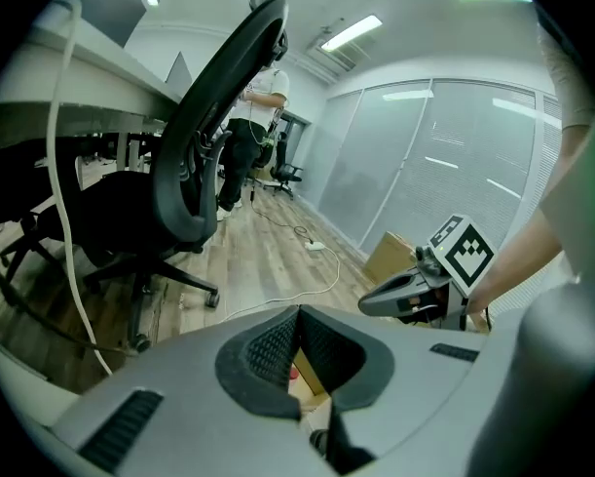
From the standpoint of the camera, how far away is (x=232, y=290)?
70.6 centimetres

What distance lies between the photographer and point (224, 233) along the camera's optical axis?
1088 millimetres

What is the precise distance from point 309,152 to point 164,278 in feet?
10.759

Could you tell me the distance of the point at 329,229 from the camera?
2099 mm

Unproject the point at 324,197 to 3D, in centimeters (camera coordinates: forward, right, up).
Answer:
(242.2, 46.4, 69.5)

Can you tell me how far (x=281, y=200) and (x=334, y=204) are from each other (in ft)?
3.001

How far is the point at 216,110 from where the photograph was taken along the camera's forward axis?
15.67 inches

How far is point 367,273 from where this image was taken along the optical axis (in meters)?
1.336

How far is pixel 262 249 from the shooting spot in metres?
1.117

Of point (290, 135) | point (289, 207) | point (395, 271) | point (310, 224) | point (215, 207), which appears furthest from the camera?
point (290, 135)

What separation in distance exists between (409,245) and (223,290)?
141.4 cm

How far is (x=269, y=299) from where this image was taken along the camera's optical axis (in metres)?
0.749

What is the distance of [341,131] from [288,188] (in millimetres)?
1544

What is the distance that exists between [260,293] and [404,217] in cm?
149.5

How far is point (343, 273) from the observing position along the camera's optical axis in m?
1.234

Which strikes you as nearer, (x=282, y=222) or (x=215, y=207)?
(x=215, y=207)

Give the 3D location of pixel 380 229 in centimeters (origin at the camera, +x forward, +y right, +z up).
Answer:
(153.9, 93.7, 9.8)

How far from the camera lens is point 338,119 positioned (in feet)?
7.246

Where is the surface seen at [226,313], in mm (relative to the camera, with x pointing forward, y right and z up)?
(587, -320, -341)

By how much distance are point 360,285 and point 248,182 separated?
106.81 inches

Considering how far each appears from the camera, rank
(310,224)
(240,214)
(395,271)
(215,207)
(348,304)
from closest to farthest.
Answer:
(215,207) < (348,304) < (395,271) < (240,214) < (310,224)

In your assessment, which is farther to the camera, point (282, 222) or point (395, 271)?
point (282, 222)

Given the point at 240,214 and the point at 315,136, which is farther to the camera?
the point at 315,136
